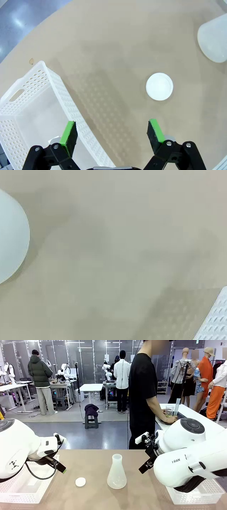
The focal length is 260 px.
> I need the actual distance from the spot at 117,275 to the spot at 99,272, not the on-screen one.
18 mm.
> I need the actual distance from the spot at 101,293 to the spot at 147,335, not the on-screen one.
67 mm.
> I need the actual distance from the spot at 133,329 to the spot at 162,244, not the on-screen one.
100 mm.
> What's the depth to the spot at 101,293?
262 mm.
